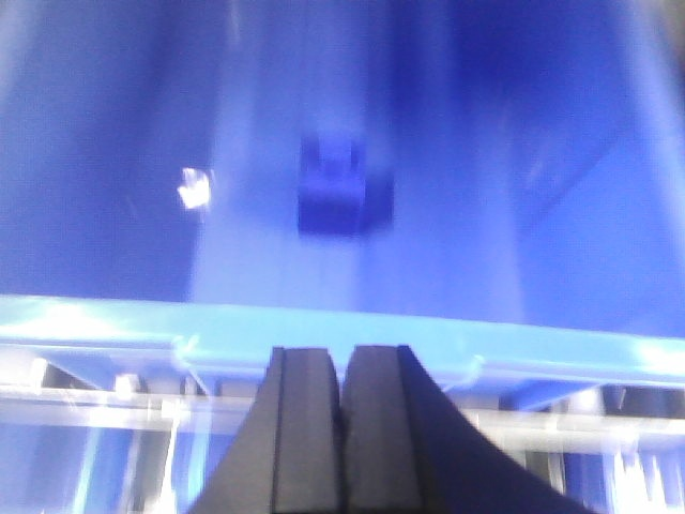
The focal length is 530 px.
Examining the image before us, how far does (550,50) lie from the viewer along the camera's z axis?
408 mm

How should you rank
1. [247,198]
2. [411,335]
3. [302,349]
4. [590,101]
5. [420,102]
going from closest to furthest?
[302,349] < [411,335] < [590,101] < [247,198] < [420,102]

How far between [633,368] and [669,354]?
0.020 m

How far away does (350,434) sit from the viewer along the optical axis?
8.2cm

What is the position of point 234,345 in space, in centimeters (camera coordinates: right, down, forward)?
(-4.3, 4.2, 21.2)

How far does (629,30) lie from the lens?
31.9cm

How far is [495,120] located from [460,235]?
0.423 feet

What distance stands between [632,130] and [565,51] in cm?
11.6

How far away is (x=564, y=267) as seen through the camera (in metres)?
0.356

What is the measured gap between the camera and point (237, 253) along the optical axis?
40.1 centimetres

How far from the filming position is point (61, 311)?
0.689 ft

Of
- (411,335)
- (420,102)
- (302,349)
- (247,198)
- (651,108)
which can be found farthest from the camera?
(420,102)

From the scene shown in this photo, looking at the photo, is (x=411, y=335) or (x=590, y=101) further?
(x=590, y=101)

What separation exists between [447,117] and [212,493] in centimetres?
46.0

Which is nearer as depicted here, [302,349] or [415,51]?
[302,349]

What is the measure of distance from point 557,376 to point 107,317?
0.186m

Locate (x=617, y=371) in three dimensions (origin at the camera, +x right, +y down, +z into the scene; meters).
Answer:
(0.115, 0.055, 0.225)

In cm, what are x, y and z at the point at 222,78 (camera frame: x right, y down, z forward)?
(-11.1, -14.8, 48.9)

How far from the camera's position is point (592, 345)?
0.227 meters

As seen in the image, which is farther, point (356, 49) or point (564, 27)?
point (356, 49)

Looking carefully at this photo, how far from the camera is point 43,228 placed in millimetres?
297

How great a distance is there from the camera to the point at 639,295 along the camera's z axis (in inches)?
10.86

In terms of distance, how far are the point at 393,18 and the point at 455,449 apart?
0.542m
